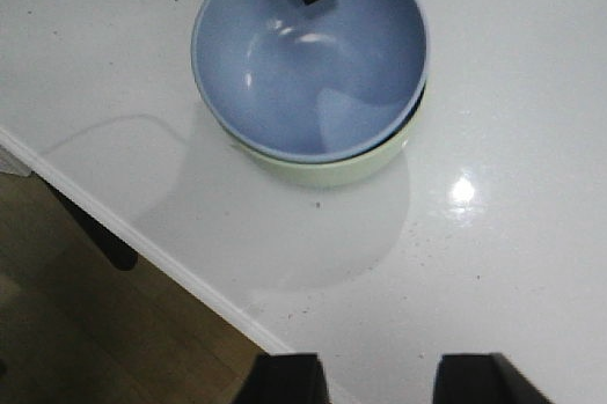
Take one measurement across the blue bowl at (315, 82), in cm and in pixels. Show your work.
Physical size ≈ 13.4 cm
Edge pixels: (194, 71), (425, 71)
Apparent size = 425 − 194 = 231 px
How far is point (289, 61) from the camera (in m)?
0.385
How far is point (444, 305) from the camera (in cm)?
34.4
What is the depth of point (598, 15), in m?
0.451
